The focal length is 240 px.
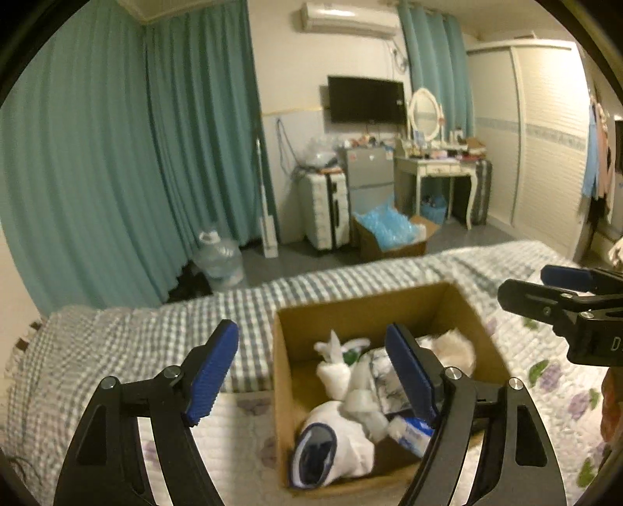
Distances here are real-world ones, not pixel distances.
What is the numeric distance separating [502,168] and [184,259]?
3.114 metres

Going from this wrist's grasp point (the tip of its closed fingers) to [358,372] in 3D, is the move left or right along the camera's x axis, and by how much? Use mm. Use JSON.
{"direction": "right", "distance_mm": 53}

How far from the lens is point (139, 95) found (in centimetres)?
109.7

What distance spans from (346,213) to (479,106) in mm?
1993

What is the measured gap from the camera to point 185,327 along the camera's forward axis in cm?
36.4

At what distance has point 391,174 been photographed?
166.4cm

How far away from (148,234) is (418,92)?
2.464 m

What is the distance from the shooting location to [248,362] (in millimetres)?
302

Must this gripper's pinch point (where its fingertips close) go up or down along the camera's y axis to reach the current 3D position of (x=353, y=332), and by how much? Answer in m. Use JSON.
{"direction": "down", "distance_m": 0.044}

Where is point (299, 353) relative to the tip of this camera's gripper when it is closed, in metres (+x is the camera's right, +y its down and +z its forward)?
(-0.011, 0.078, 0.153)

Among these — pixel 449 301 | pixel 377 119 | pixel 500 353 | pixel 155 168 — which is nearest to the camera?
pixel 500 353

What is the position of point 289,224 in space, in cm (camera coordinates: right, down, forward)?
(-16.6, -32.7, 204.1)

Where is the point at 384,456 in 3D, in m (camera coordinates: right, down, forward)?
(0.079, 0.202, 0.181)

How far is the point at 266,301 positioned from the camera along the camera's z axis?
0.399 meters

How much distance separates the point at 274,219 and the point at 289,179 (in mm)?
366

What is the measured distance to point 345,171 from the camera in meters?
1.591

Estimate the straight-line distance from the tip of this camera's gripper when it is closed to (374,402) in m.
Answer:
0.147

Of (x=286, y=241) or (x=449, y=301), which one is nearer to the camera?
(x=449, y=301)

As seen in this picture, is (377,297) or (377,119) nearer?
(377,297)

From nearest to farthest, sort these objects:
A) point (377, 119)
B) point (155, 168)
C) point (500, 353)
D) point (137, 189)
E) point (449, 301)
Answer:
point (500, 353), point (449, 301), point (137, 189), point (155, 168), point (377, 119)

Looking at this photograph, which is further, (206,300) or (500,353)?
(206,300)

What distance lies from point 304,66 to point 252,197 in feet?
3.947

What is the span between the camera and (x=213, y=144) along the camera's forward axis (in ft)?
5.377

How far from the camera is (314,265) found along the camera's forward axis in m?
1.746

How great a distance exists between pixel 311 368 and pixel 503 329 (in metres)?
0.301

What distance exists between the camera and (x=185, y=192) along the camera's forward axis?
1.725m

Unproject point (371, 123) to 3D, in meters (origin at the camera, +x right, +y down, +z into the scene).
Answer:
(0.520, -1.164, 1.722)
